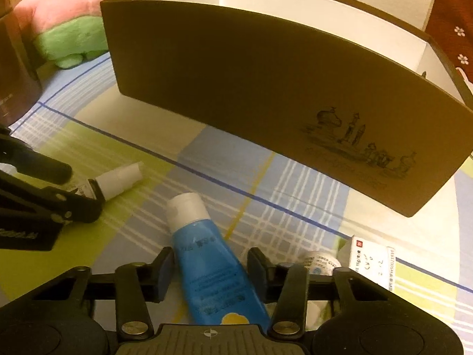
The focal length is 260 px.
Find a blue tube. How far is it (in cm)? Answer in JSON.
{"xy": [219, 293], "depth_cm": 12.0}
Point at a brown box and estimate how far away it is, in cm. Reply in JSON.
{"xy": [307, 72], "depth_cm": 15.0}
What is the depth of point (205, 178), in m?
0.210
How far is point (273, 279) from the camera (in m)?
0.096
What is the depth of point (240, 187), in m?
0.205
